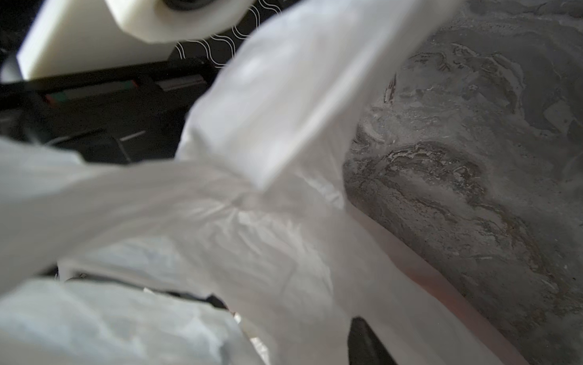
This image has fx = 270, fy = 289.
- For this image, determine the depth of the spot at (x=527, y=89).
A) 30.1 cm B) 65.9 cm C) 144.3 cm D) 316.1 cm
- A) 30.1 cm
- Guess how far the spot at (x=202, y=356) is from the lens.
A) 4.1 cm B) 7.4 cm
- B) 7.4 cm
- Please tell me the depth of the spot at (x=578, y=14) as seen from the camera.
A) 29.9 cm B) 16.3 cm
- A) 29.9 cm
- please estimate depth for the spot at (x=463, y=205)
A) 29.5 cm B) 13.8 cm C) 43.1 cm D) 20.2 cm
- A) 29.5 cm
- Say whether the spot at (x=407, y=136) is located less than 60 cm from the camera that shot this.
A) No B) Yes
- B) Yes
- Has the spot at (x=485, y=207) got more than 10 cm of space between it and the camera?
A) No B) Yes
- B) Yes
